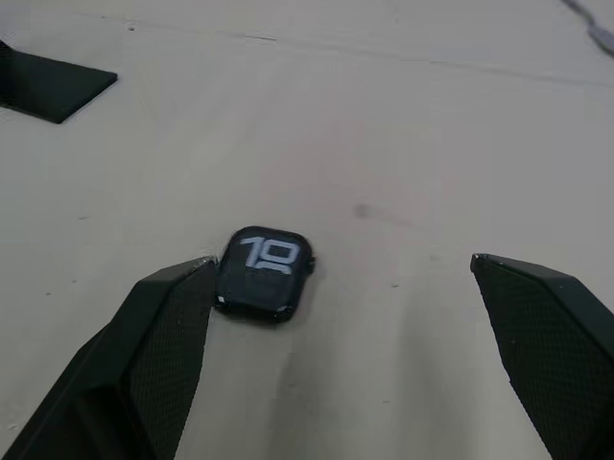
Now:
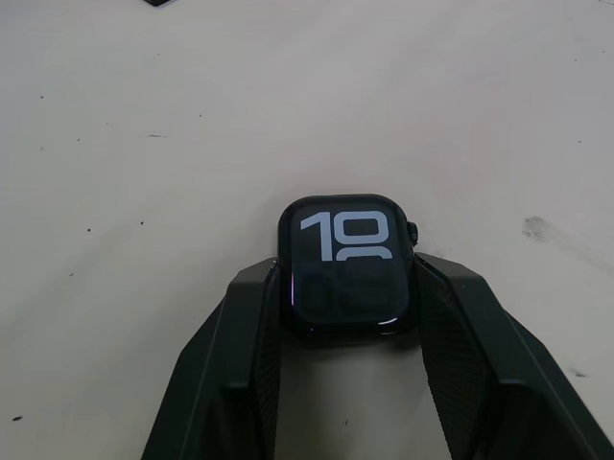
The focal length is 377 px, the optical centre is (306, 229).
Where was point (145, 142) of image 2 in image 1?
[82, 238]
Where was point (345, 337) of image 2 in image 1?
[251, 321]
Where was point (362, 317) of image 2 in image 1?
[257, 305]
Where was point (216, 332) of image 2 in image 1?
on the gripper
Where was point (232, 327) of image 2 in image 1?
on the gripper
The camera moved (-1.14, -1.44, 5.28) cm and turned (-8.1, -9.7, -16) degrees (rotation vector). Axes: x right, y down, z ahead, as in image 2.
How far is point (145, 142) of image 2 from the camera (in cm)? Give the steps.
Same point in image 1: (82, 238)
Lens distortion: small
Corrected for the turn = (82, 238) rotated by (8.1, 9.7, 16) degrees = (170, 136)
Parallax in x = 170 - 145 = 25 px
Pixels from centre = 170 - 306 = -136 px
Depth = (focal length * move right - pixels from centre * move ahead) / parallax = (377 * (-1.14) - (-136) * 5.28) / 25 = (-429.78 - (-718.08)) / 25 = 288.3 / 25 = 11.5 cm
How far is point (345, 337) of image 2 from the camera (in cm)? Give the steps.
Same point in image 1: (251, 321)
Lens distortion: small
Corrected for the turn = (251, 321) rotated by (8.1, 9.7, 16) degrees = (300, 256)
Parallax in y = 256 - 337 = -81 px
Pixels from centre = 256 - 229 = 27 px
Depth = (focal length * move down - pixels from centre * move ahead) / parallax = (377 * (-1.44) - 27 * 5.28) / (-81) = (-542.88 - 142.56) / (-81) = -685.44 / (-81) = 8.5 cm
